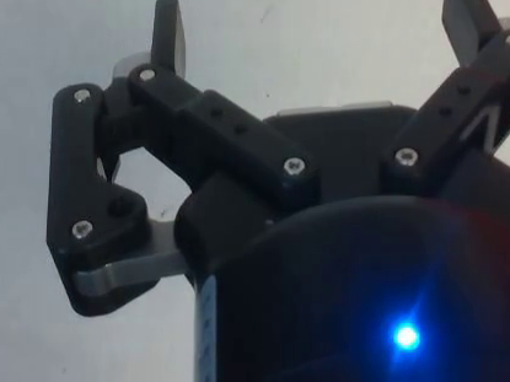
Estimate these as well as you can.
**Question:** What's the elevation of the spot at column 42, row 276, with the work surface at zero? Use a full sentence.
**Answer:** Relative to the work surface, the height of the spot at column 42, row 276 is 0.0 inches.

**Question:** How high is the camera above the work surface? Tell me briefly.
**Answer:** The camera is 14.6 inches above the work surface.

